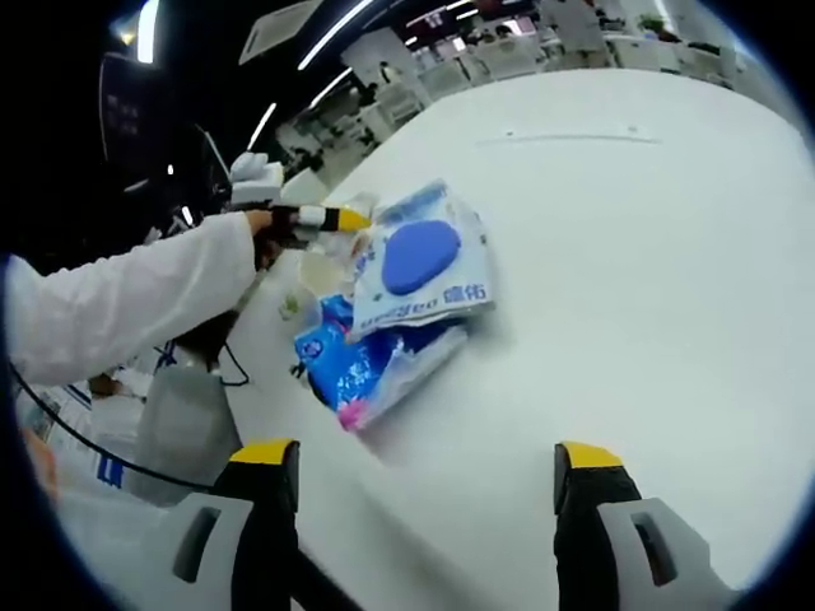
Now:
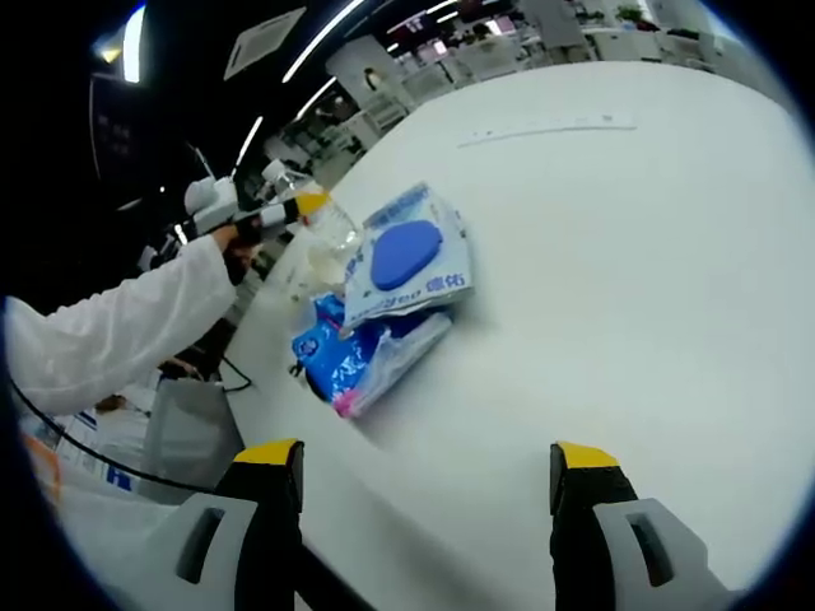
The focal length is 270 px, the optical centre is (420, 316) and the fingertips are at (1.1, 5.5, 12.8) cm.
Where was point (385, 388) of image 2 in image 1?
[393, 402]
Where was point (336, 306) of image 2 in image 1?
[344, 308]
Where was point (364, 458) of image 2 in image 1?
[368, 471]
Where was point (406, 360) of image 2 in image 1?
[418, 374]
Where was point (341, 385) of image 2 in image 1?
[347, 394]
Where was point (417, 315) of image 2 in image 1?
[432, 327]
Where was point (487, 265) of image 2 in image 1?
[507, 274]
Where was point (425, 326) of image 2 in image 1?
[441, 340]
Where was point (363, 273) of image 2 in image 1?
[374, 273]
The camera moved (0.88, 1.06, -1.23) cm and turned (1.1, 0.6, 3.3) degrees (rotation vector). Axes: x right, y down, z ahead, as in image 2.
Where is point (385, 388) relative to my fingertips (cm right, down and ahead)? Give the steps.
In image 1: (393, 402)
Lens distortion: small
With the camera's turn undone = (393, 402) rotated by (-1.1, -0.6, -3.3) degrees = (395, 409)
Parallax in y = 409 - 388 = 21 px
Pixels from centre = 409 - 316 = 93 px
Depth = (focal length * move down - pixels from centre * move ahead) / parallax = (270 * 1.06 - 93 * (-1.23)) / 21 = (286.2 - (-114.39)) / 21 = 400.59 / 21 = 19.1 cm
Right of the camera ≈ -2.6 cm
Down from the camera ≈ 5.3 cm
Offset = (right, down, depth) - fingertips = (-2.6, 5.3, 19.1) - (1.1, 5.5, 12.8) = (-3.7, -0.2, 6.3) cm
Between the fingers? no
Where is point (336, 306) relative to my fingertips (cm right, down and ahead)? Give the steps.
In image 1: (344, 308)
Lens distortion: small
With the camera's turn undone = (344, 308) rotated by (-1.1, -0.6, -3.3) degrees = (341, 318)
Parallax in y = 318 - 306 = 12 px
Pixels from centre = 318 - 316 = 2 px
Depth = (focal length * move down - pixels from centre * move ahead) / parallax = (270 * 1.06 - 2 * (-1.23)) / 12 = (286.2 - (-2.46)) / 12 = 288.66 / 12 = 24.1 cm
Right of the camera ≈ -7.7 cm
Down from the camera ≈ -1.0 cm
Offset = (right, down, depth) - fingertips = (-7.7, -1.0, 24.1) - (1.1, 5.5, 12.8) = (-8.8, -6.5, 11.3) cm
Between the fingers? no
